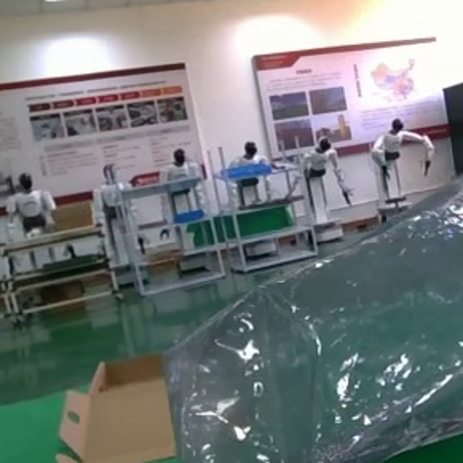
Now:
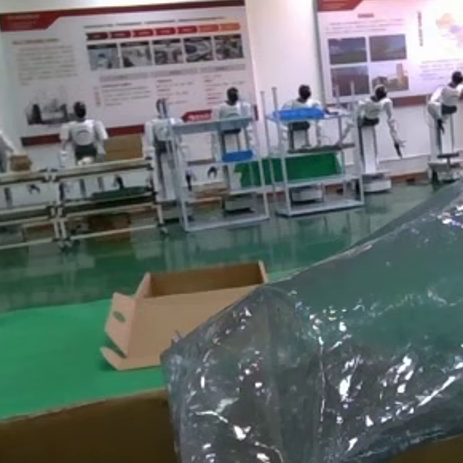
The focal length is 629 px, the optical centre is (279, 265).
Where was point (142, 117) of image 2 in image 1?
[90, 184]
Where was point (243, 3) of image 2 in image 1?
[184, 67]
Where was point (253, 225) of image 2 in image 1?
[209, 284]
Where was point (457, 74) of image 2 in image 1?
[396, 121]
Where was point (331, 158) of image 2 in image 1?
[282, 212]
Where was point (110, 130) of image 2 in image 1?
[58, 199]
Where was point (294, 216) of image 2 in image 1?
[250, 271]
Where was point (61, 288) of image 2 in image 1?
[15, 366]
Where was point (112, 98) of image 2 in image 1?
[58, 167]
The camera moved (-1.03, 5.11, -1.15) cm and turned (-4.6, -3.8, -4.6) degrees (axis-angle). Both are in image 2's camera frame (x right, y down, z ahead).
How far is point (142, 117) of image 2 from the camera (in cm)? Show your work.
In image 1: (90, 184)
Lens distortion: small
Without the rotation = (90, 184) rotated by (4.6, 3.8, 4.6) degrees = (141, 121)
Parallax in y = 121 - 117 = 4 px, too small to triangulate
Depth ≈ 803.4 cm
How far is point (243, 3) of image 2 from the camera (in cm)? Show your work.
In image 1: (184, 67)
Lens distortion: small
Without the rotation = (184, 67) rotated by (4.6, 3.8, 4.6) degrees = (243, 6)
Parallax in y = 6 - 3 = 3 px, too small to triangulate
Depth ≈ 823.5 cm
